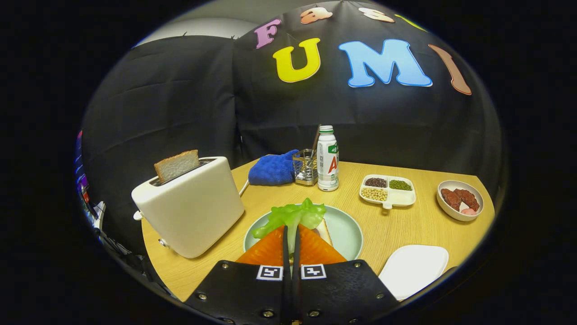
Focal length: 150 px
Which is the far one, point (344, 238) or the blue cloth? If it isn't there, say "missing".

blue cloth

what depth is point (360, 102) at
Measure in centimeters. Digits only.

49.2

In this picture, how far from the camera is the tabletop at pixel (405, 221)? Measure in centimeters. Digits only. If it isn't there, say "missing".

23.5

Give a pixel on a white toaster, and its distance along the optical axis in centimeters. If it isn't there, say "missing".

(189, 205), 19.4 cm

Find a pale green plate. Give the pixel, then the depth in centimeters. If it isn't there, say "missing".

(347, 229), 24.6 cm

Give me the depth of point (220, 223). Measure in centimeters. Digits only.

26.0

